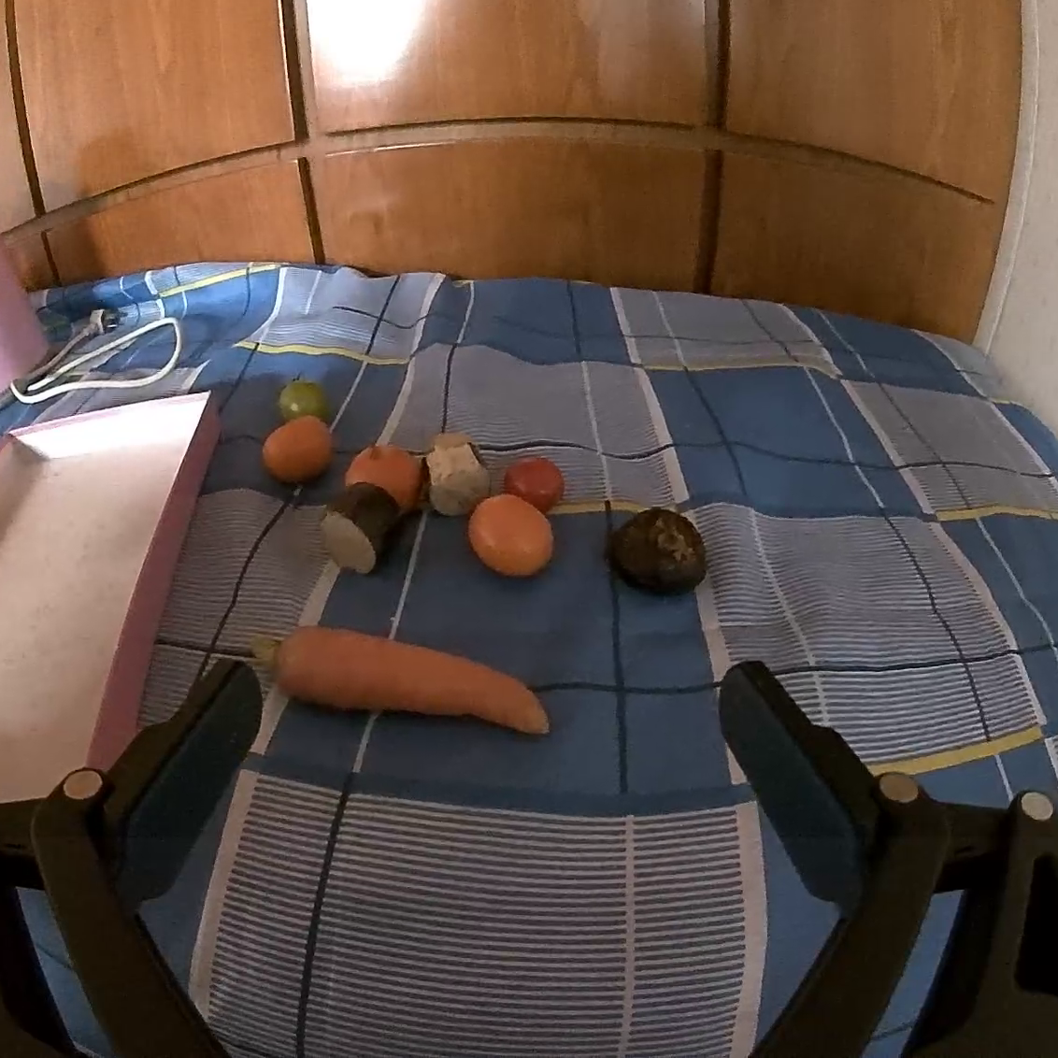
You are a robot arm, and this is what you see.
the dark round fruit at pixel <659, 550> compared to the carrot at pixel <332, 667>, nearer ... carrot
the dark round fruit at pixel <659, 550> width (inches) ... 1.7
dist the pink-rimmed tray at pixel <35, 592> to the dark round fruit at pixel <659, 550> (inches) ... 12.8
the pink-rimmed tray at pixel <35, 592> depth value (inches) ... 9.5
